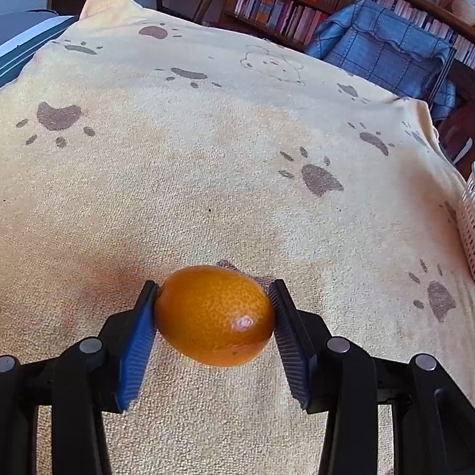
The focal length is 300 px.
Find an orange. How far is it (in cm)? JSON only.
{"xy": [215, 315], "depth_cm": 9.4}
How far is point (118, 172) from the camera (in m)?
0.200
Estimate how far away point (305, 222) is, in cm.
21.7
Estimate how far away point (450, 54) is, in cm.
72.0
